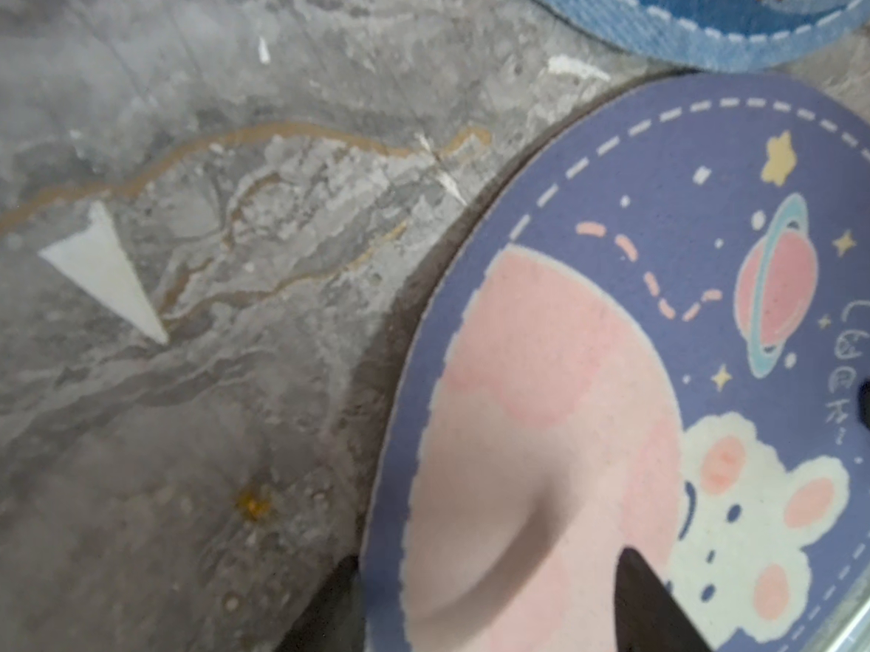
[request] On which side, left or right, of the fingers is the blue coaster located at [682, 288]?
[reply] right
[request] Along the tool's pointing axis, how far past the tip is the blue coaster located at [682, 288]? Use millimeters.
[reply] 34 mm
